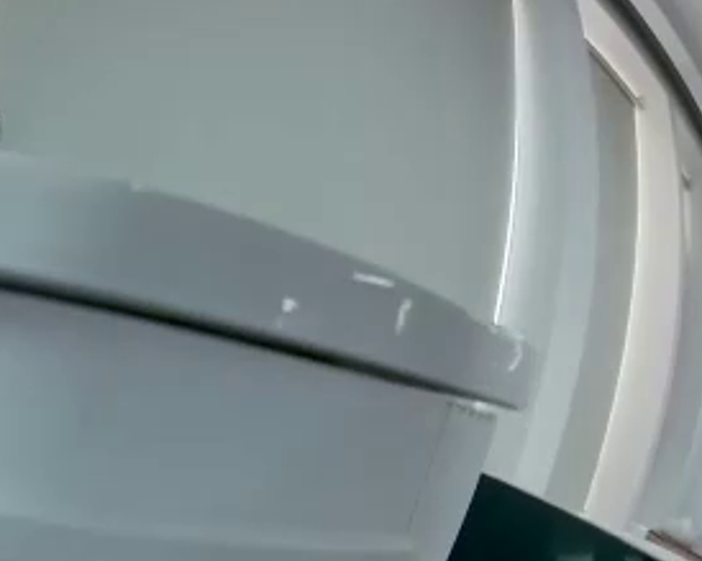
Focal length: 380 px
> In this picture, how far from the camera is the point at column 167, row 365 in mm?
145 millimetres from the camera.
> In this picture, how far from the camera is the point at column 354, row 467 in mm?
194 millimetres from the camera.
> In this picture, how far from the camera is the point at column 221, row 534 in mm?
147 millimetres from the camera.
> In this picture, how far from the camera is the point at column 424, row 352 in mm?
207 millimetres from the camera.
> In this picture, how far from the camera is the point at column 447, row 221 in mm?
1127 millimetres from the camera.
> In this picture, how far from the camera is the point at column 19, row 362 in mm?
111 millimetres from the camera.
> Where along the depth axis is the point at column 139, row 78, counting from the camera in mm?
743 millimetres or so.
